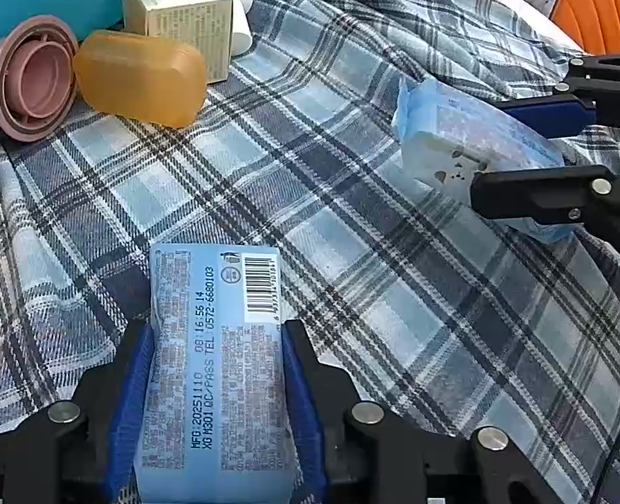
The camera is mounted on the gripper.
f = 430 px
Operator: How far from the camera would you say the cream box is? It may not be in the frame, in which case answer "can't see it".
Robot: The depth is 6.3 in.
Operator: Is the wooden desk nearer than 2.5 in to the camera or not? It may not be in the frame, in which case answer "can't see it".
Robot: can't see it
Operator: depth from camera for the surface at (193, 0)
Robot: Looks like 6.3 in.
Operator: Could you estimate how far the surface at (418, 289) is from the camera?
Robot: About 6.5 in.
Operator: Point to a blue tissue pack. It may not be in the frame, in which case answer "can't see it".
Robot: (216, 378)
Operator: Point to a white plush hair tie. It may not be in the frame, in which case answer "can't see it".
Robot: can't see it
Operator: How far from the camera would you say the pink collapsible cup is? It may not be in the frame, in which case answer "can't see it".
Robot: It's 5.3 in away.
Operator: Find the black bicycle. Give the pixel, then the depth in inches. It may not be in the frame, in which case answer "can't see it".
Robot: can't see it
